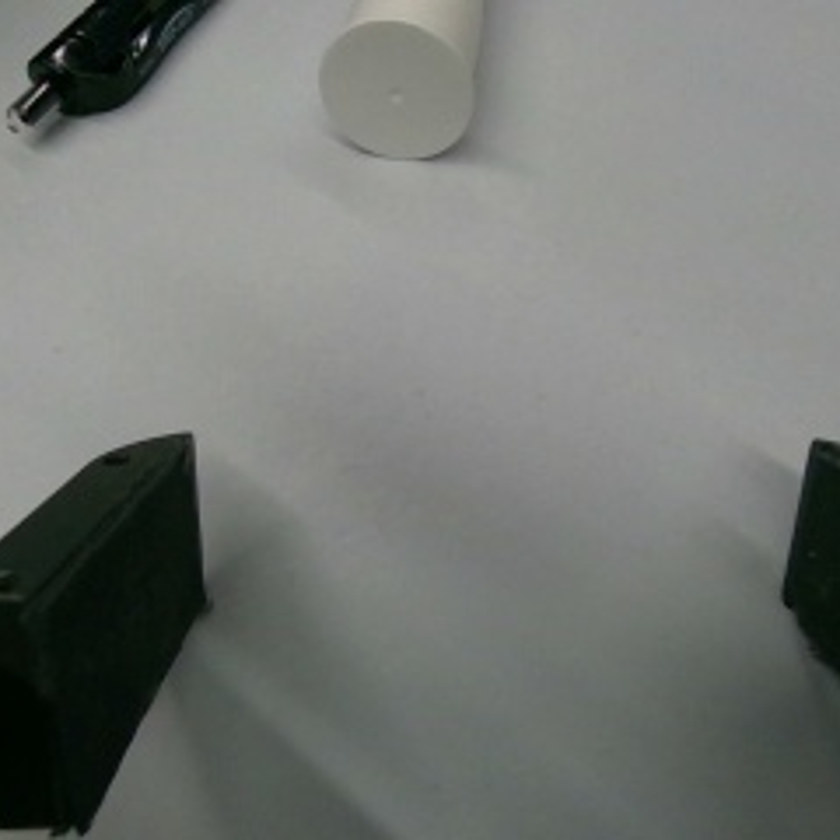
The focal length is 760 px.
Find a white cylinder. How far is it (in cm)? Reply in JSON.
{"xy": [400, 57], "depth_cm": 12.2}
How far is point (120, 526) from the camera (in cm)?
6.9
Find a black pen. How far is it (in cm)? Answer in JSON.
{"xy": [92, 68], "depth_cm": 14.2}
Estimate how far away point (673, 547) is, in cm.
10.3
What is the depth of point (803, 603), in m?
0.088
